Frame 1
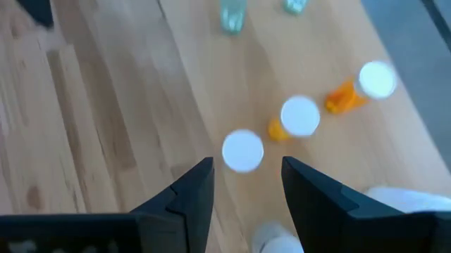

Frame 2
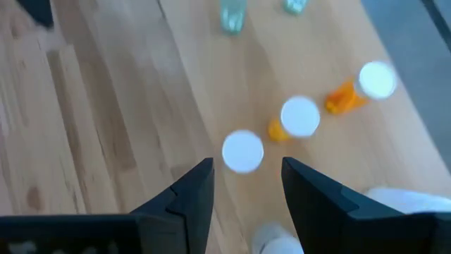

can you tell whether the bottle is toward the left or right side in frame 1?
Right.
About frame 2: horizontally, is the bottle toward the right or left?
Right.
